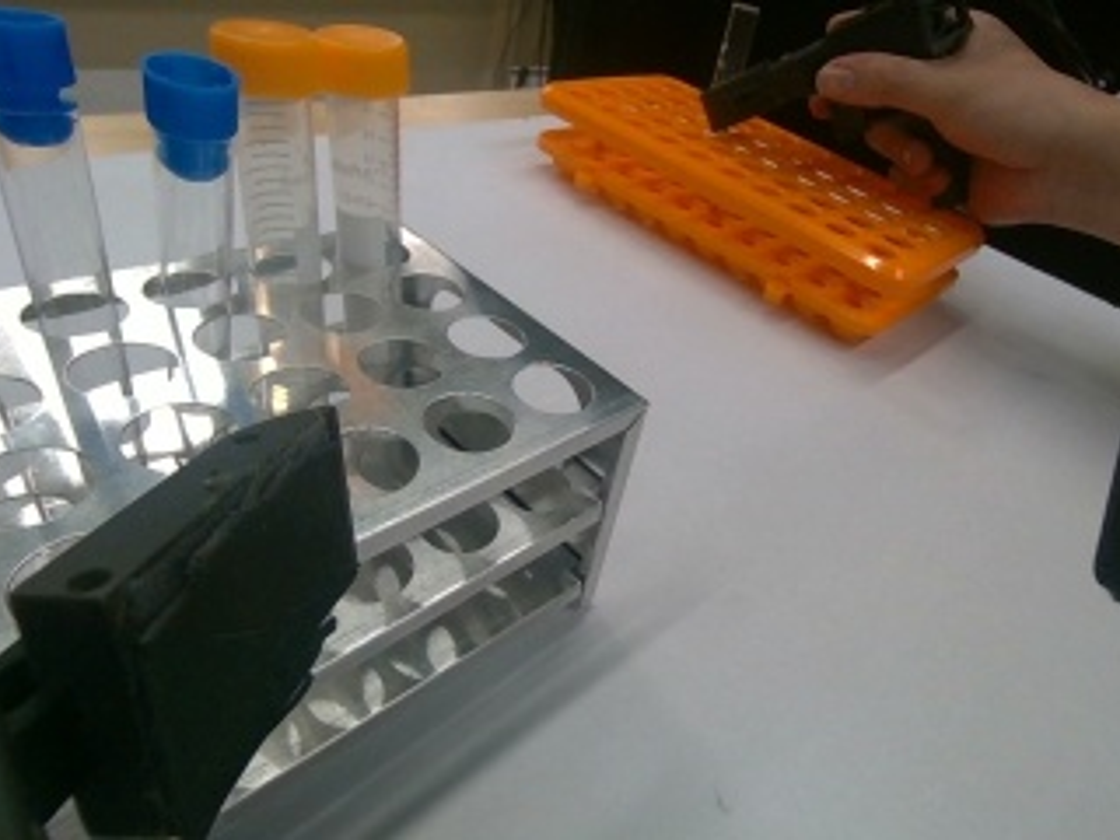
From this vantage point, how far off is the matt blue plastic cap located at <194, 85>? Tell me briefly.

I'd say 13.8 centimetres.

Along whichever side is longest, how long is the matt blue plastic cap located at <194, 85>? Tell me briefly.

I make the matt blue plastic cap located at <194, 85> about 2.3 centimetres.

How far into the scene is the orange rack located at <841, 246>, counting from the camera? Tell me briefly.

Depth: 35.4 centimetres.

